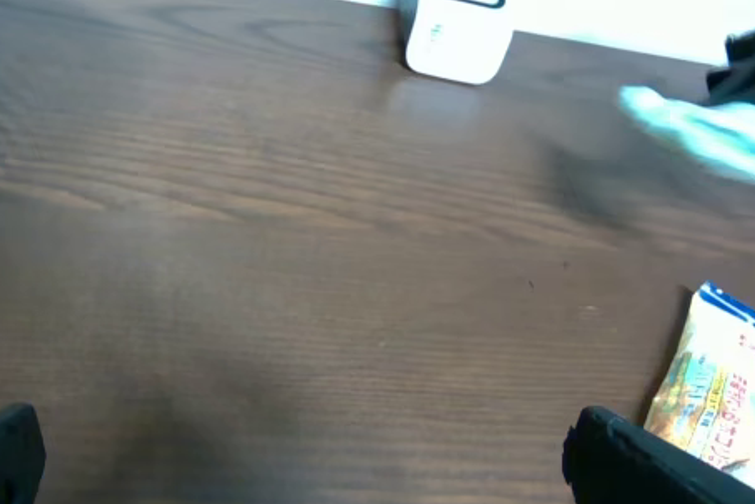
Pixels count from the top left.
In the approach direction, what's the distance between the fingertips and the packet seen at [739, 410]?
Around 132 millimetres to go.
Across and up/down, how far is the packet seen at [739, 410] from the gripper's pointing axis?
The gripper should go 218 millimetres to the right and 117 millimetres down.
